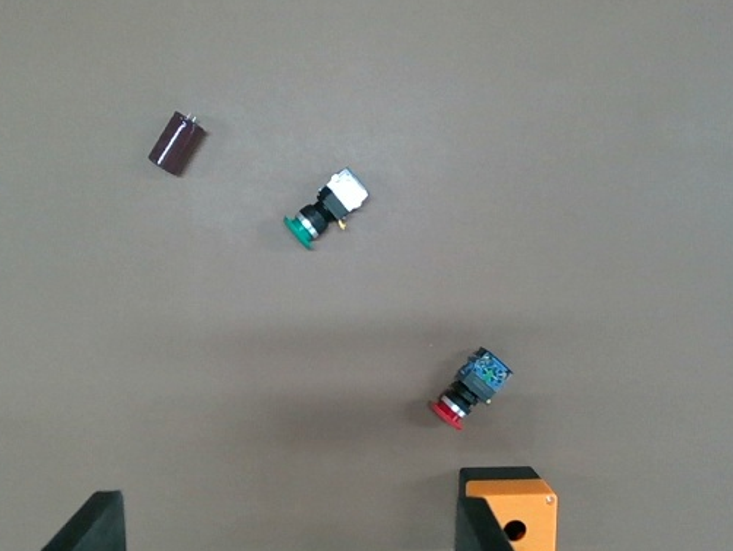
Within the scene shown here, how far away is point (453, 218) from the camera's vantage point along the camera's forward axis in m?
0.554

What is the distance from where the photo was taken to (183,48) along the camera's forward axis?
0.527 m

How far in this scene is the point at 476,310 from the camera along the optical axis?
1.846 ft

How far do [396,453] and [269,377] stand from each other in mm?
151

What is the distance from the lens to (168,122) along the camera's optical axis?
1.706 ft

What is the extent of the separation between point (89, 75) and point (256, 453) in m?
0.401

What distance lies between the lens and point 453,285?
22.02 inches

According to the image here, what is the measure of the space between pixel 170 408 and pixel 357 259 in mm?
241

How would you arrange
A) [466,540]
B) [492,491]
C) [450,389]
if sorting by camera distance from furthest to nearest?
[450,389] → [492,491] → [466,540]

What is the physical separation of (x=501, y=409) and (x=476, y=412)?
2.5 cm

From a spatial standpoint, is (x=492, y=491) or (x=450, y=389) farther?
(x=450, y=389)

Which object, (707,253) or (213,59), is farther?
(707,253)

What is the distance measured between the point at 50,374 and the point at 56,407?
0.034 meters

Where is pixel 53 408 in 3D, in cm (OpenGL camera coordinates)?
(-31.9, -13.5, -54.8)

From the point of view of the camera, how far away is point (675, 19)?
0.550 meters

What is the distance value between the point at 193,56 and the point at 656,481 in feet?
2.049

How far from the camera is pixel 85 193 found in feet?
1.747

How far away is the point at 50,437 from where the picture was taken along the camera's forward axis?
0.550 m

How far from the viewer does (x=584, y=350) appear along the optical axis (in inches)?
22.51

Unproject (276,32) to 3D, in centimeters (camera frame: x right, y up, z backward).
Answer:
(-8.4, 22.5, -53.0)

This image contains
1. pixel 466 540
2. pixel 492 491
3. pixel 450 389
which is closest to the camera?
pixel 466 540

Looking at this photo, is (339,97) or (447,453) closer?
(339,97)

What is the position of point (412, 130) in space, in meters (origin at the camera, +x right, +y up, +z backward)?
(0.043, 0.136, -0.545)
